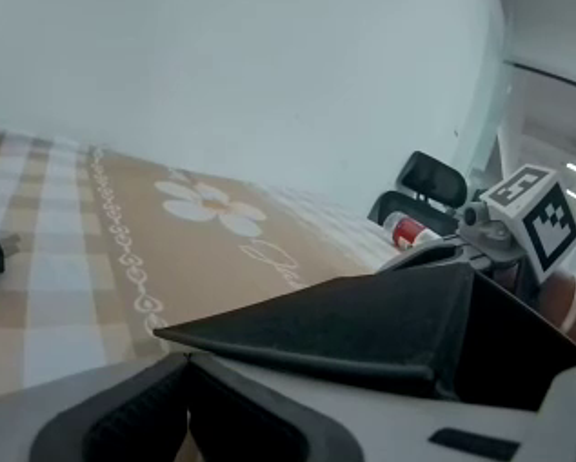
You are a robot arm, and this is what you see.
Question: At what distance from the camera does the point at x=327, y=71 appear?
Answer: Estimated at 25.7 inches.

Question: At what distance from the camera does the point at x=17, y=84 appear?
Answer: Estimated at 9.2 inches.

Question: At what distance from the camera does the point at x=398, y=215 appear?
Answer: Estimated at 25.8 inches.

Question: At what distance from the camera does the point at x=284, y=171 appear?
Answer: Estimated at 28.1 inches.

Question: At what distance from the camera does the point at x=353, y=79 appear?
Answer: Estimated at 28.8 inches.

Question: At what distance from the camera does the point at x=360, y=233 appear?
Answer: Estimated at 23.5 inches.

